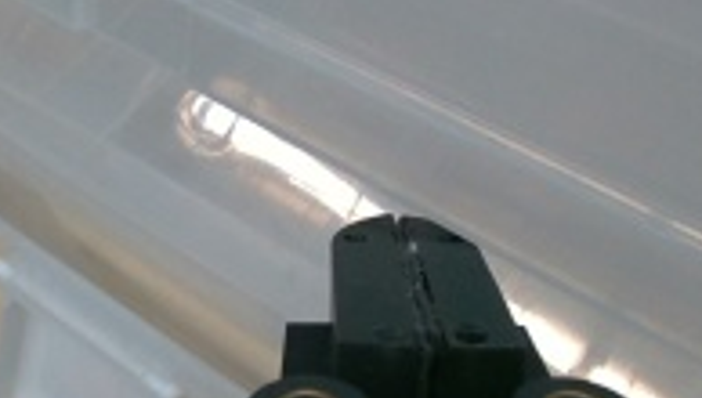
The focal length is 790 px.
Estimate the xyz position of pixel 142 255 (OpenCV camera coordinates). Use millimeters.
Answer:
(-82, 22, 306)

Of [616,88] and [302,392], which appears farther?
[616,88]

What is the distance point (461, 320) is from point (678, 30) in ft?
1.090

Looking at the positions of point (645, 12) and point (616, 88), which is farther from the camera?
point (645, 12)

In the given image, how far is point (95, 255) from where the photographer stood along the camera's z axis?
0.306 metres

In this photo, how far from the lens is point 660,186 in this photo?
0.320m

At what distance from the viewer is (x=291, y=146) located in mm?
335

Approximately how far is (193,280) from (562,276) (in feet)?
0.459

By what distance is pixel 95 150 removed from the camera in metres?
0.337

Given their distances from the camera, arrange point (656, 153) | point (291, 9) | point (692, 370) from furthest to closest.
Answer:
point (291, 9), point (656, 153), point (692, 370)

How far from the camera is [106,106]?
0.351m

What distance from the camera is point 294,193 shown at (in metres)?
0.321

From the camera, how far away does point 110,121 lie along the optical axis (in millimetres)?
346

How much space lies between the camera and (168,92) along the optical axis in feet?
1.163

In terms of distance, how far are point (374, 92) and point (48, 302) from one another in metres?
0.197

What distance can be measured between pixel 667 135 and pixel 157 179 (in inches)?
8.44

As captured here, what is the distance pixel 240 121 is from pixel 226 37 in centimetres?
5.2

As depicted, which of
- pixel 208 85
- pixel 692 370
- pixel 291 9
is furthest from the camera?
pixel 291 9

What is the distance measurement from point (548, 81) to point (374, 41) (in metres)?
0.081

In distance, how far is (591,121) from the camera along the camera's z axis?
0.341 m

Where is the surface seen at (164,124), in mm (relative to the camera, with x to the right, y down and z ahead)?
(-82, -32, 344)

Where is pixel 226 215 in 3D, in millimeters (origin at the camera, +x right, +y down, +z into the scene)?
(-50, 7, 316)

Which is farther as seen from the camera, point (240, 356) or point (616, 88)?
point (616, 88)
